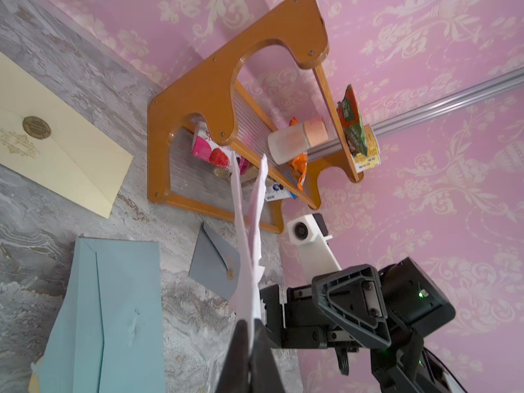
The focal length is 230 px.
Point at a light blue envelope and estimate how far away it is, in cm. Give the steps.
Position in the image: (116, 317)
Edges: (55, 322), (162, 322)
Apparent span = 162 - 55 = 107 px
Real span ≈ 12.9 cm
Distance from the camera = focal length * real span / apparent span = 230 * 12.9 / 107 = 27.7 cm
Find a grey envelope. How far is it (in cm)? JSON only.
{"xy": [214, 267], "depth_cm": 45.8}
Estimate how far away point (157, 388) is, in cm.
29.8
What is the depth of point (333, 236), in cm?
76.2
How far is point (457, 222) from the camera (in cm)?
61.1
